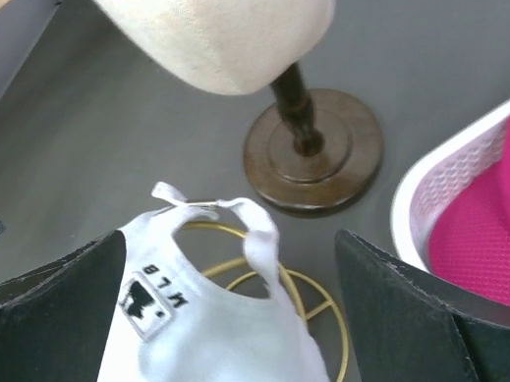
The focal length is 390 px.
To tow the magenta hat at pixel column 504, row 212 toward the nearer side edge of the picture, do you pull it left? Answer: no
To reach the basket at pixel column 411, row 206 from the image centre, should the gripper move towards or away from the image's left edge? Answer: away from
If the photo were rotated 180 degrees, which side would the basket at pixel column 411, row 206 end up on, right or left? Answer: left
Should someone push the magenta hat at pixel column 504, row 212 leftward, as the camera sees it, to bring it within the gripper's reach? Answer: yes
